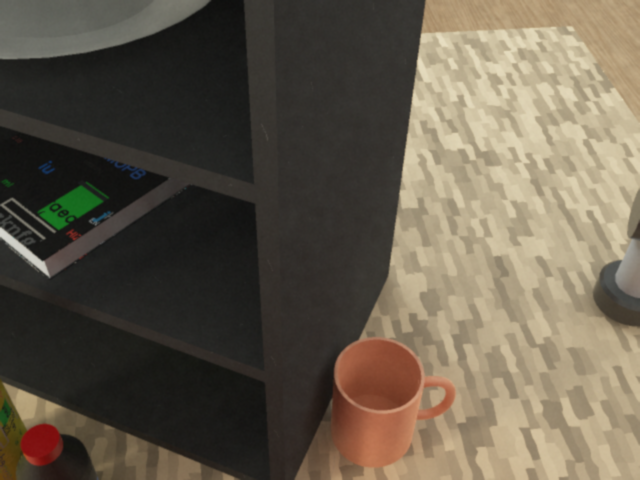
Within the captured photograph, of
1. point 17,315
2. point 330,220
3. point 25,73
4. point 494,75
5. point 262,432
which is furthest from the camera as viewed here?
point 494,75

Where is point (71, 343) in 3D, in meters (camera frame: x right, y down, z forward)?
(-0.270, 0.112, 0.804)

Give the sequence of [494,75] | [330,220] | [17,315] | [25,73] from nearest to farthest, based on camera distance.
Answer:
[25,73] → [330,220] → [17,315] → [494,75]

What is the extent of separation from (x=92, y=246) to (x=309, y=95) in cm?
30.4

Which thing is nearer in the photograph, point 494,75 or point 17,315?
point 17,315

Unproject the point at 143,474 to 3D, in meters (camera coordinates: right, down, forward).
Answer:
(-0.171, 0.227, 0.717)

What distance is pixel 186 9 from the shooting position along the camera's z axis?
52.1cm

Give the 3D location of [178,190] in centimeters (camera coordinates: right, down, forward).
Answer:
(-13.3, -4.7, 69.6)

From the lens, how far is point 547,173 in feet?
3.419

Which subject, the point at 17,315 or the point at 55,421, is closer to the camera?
the point at 55,421

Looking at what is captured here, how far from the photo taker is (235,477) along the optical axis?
2.352 ft

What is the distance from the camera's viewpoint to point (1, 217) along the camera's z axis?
63.4cm

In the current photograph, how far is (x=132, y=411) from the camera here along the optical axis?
0.748 metres

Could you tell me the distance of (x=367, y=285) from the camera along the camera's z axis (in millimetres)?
784

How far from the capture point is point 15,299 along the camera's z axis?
0.845 meters

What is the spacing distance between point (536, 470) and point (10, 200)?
1.826 ft

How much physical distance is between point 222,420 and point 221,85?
0.380 metres

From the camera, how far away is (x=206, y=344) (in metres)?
0.577

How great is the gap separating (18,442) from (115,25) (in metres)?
0.373

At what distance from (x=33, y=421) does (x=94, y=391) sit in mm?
67

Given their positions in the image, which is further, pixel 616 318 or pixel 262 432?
pixel 616 318

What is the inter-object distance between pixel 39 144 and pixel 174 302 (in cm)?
22.7

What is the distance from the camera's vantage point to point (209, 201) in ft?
2.261
